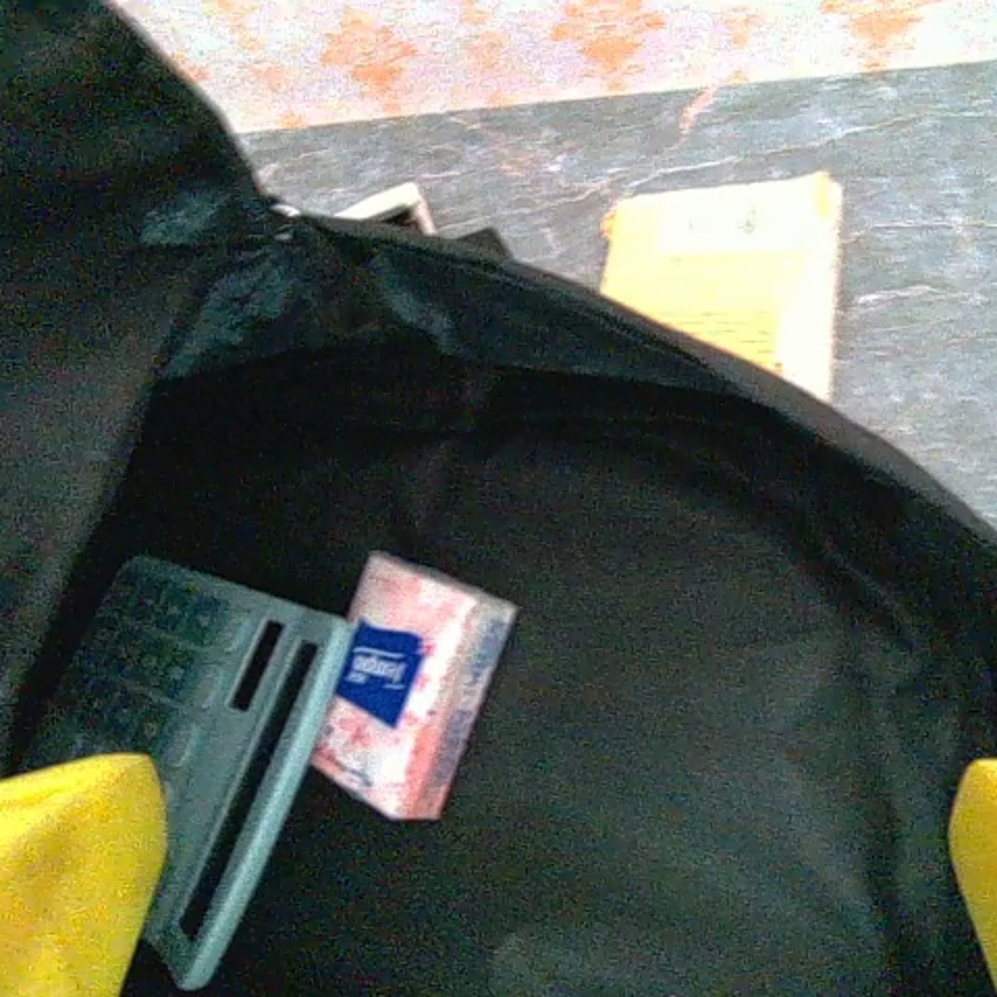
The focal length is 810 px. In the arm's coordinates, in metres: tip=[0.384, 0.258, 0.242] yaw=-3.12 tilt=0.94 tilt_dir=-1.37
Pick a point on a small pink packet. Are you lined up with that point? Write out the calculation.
Small pink packet: at (416, 682)
Going straight down, the gripper lands at: (715, 865)
Offset right in the picture: about -0.085 m
Offset up in the picture: about 0.053 m
Picture right, in the arm's axes = (cos(yaw), sin(yaw)) = (cos(-3.12), sin(-3.12)) = (-1.000, -0.022)
Picture up, in the arm's axes = (-sin(yaw), cos(yaw)) = (0.022, -1.000)
Move = offset right * picture right + offset up * picture up = -0.085 * (-1.000, -0.022) + 0.053 * (0.022, -1.000) = (0.086, -0.051) m
Target = tip + move = (0.384, 0.258) + (0.086, -0.051) = (0.470, 0.207) m
Distance to move = sqrt(0.086^2 + (-0.051)^2) = 0.100 m
Lined up (within 0.02 m)? 0.100 >= 0.02, so no
